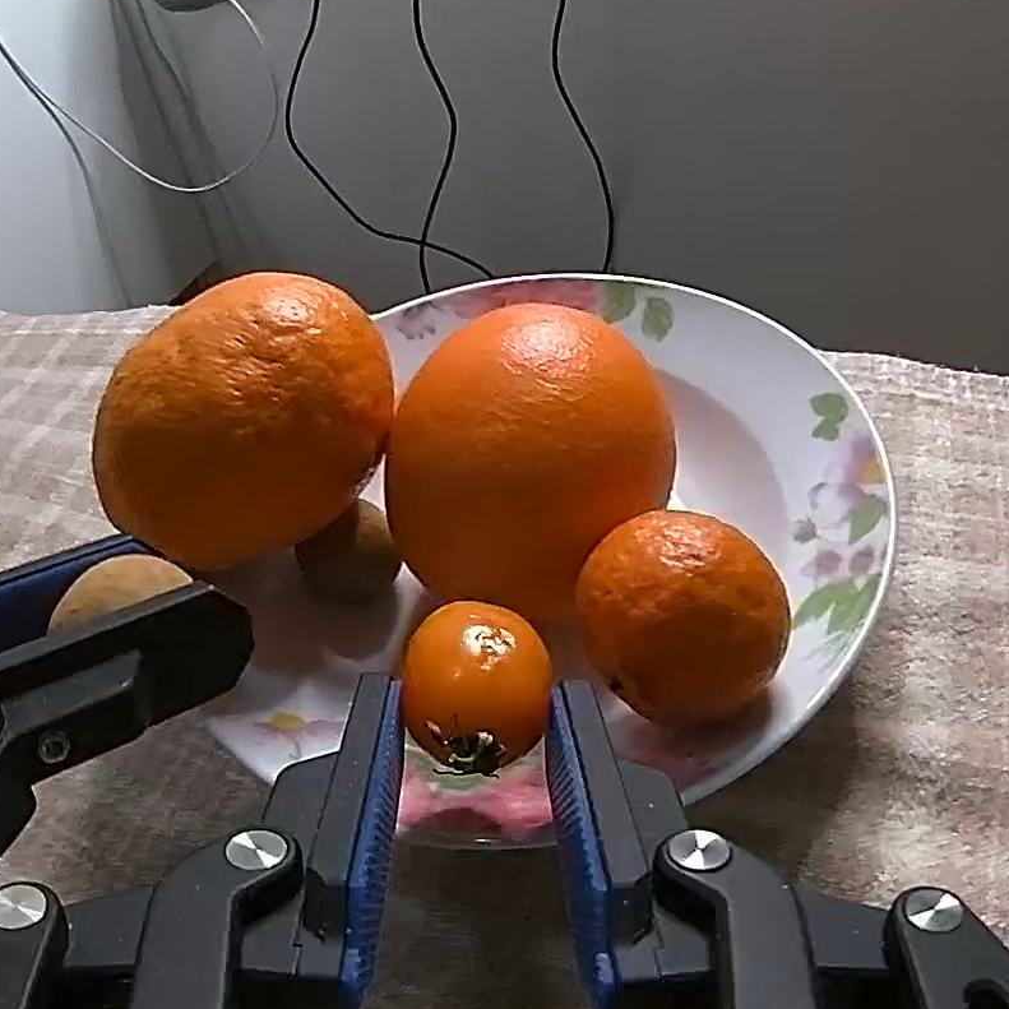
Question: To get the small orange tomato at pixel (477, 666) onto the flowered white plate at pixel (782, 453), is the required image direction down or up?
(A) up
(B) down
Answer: A

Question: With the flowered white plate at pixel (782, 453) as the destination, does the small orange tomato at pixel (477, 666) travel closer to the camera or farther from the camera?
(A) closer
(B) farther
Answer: B

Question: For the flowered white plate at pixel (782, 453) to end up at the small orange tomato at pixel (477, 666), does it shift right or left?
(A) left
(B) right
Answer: A

